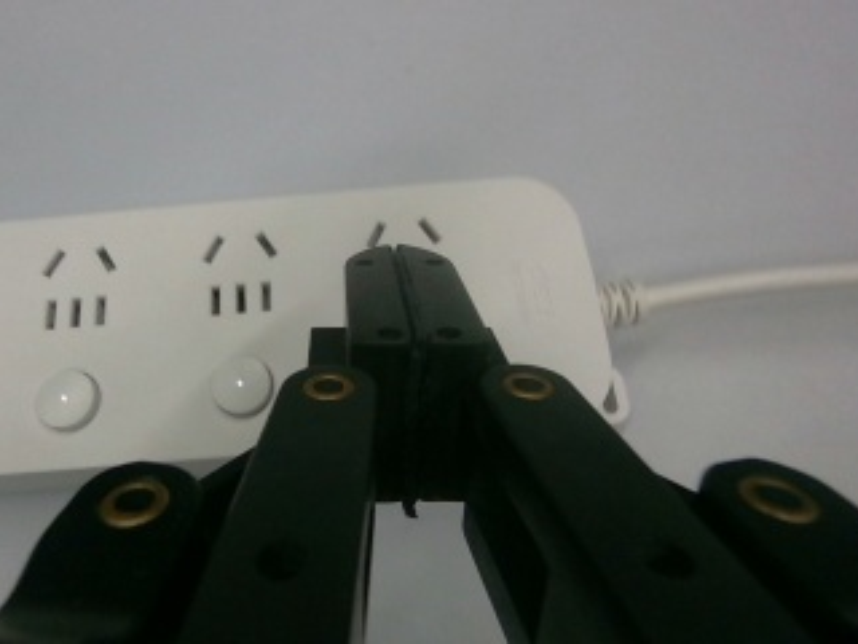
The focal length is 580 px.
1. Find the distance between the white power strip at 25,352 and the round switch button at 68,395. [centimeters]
1.8 cm
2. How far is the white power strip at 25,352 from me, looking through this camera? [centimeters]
14.4 cm
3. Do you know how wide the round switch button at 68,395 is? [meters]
0.015 m
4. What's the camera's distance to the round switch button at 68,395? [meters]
0.139 m
